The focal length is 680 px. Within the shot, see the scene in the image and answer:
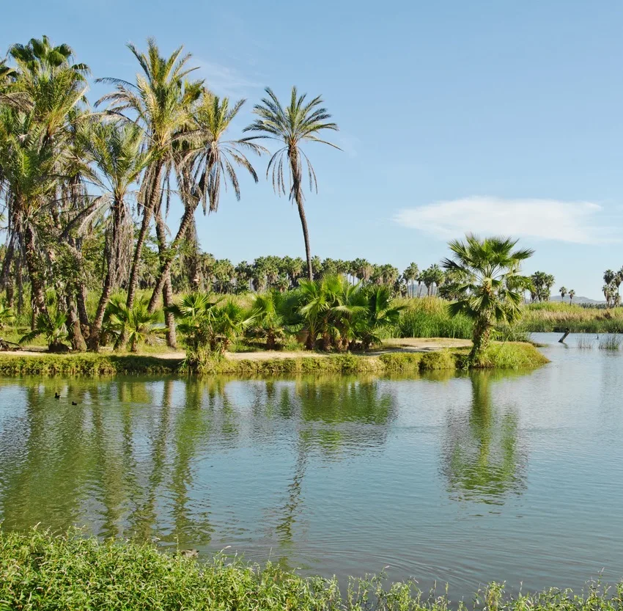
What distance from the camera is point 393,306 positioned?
31.9 m

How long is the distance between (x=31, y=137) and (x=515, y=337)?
22.5m

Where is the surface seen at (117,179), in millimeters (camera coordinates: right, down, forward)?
(-6421, -4176, 22547)

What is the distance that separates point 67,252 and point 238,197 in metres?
7.75

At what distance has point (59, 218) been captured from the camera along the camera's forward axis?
2581 cm

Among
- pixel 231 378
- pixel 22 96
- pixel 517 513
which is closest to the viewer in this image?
pixel 517 513

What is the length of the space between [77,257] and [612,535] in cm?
2052

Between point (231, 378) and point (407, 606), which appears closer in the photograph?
point (407, 606)

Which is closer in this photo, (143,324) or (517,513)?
(517,513)

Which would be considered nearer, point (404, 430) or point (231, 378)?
point (404, 430)

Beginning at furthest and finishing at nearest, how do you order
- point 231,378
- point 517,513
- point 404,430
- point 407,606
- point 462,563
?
point 231,378
point 404,430
point 517,513
point 462,563
point 407,606

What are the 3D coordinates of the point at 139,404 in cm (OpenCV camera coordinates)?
(-384, 221, 1523)

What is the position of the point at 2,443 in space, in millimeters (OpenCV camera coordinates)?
(-5084, 2268, 11203)

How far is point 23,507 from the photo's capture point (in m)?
7.81

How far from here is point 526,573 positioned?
6.20 meters

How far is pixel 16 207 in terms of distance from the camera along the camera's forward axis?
22641mm

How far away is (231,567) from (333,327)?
20288mm

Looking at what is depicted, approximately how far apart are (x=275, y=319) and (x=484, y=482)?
56.8 feet

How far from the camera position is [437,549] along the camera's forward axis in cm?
670

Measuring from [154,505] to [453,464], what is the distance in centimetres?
453

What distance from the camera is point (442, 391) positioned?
1848 cm

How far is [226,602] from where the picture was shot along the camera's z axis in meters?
4.97

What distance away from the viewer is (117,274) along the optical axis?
2339 cm
